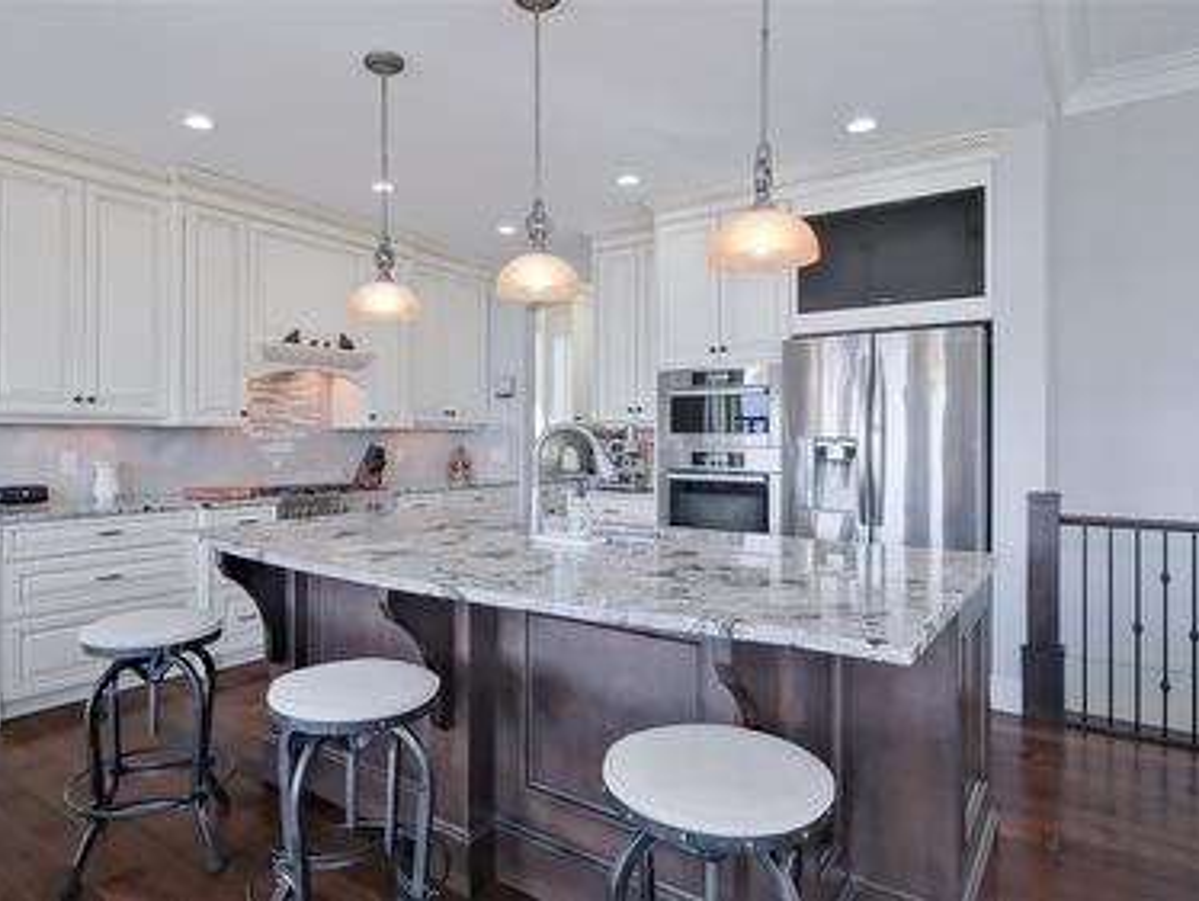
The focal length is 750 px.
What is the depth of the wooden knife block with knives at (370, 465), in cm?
541.8
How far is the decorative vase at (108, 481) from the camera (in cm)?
397.2
